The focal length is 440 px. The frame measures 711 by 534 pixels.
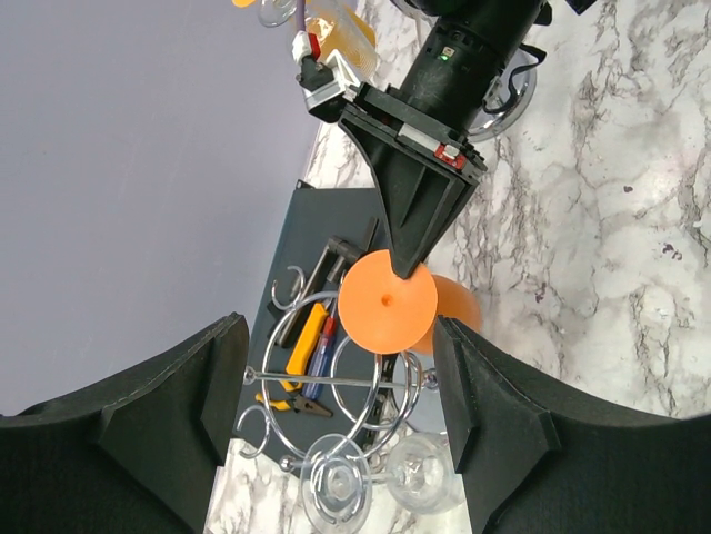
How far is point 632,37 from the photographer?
1.687 ft

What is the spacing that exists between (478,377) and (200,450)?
0.07 metres

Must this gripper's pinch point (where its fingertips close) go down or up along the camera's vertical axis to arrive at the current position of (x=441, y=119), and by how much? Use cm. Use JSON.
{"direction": "up", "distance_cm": 11.9}

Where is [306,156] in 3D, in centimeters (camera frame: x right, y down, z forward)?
(-10.7, -23.3, 87.3)

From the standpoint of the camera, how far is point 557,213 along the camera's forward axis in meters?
0.52

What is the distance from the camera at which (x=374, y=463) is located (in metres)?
0.59

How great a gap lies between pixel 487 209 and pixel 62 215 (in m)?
0.58

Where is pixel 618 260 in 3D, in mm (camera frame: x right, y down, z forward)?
(278, -13, 464)

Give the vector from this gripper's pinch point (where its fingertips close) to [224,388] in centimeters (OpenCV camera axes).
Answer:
(-3.2, 1.5, -2.3)

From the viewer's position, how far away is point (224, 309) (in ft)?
2.59

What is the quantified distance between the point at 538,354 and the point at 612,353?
0.248 feet

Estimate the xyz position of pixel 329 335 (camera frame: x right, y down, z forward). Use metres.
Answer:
(-0.043, 0.091, 0.631)

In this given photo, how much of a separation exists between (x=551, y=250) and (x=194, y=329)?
57.8 centimetres

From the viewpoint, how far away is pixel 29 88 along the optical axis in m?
0.55

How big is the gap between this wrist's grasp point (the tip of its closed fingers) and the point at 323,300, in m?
0.53

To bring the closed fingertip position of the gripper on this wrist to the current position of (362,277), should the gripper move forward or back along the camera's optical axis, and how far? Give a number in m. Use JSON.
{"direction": "forward", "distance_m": 0.177}

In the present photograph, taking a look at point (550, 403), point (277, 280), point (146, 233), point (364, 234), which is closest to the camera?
point (550, 403)

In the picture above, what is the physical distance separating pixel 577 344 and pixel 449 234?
223 mm

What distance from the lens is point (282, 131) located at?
0.83 metres

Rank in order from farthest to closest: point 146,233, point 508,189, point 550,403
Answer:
1. point 146,233
2. point 508,189
3. point 550,403

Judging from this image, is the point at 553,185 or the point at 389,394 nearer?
the point at 553,185

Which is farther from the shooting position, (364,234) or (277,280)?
(277,280)

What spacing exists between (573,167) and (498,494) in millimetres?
521

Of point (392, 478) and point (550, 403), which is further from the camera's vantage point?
point (392, 478)

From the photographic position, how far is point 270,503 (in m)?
0.70

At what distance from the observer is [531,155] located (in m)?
0.56

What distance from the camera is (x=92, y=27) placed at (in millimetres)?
593
